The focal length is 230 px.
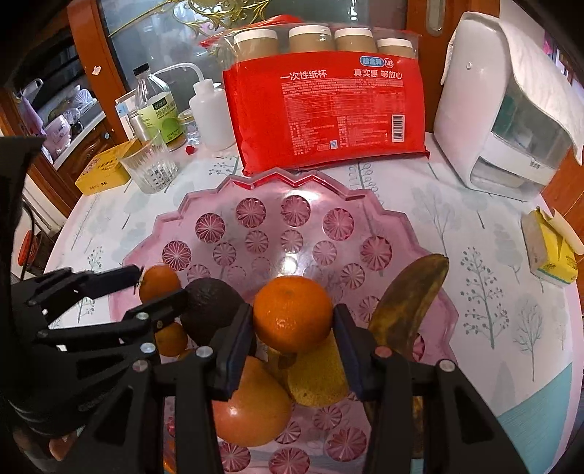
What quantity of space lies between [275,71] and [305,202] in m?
0.159

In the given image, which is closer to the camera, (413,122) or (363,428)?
(363,428)

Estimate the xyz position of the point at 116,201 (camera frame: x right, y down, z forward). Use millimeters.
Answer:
(-336, -94, 318)

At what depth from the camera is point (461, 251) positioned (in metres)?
0.221

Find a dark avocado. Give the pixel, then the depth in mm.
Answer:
(210, 310), 152 mm

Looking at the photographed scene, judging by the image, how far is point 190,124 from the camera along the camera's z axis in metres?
0.331

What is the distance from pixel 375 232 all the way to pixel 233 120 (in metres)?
0.212

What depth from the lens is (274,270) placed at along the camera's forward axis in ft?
0.721

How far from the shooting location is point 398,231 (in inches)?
6.60

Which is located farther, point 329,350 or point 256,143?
point 256,143

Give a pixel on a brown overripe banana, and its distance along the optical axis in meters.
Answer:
(409, 303), 0.121 meters

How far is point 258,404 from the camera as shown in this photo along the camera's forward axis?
102 millimetres

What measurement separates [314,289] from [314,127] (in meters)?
0.210

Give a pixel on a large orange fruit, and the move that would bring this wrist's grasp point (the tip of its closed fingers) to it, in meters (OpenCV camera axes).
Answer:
(252, 405), offset (-0.024, 0.049, -0.028)

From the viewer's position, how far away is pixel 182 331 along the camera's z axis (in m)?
0.153

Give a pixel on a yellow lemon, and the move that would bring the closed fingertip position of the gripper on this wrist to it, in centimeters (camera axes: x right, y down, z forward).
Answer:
[318,379], offset (1.4, 4.0, -1.4)

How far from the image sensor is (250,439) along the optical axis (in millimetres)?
98

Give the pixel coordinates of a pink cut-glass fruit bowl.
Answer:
(277, 182)

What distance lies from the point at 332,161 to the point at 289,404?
275 millimetres

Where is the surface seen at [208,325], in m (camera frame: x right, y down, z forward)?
(-0.062, 0.055, 0.149)

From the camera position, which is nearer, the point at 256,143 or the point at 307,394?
the point at 307,394

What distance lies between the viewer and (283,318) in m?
0.106

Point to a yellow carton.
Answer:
(551, 248)
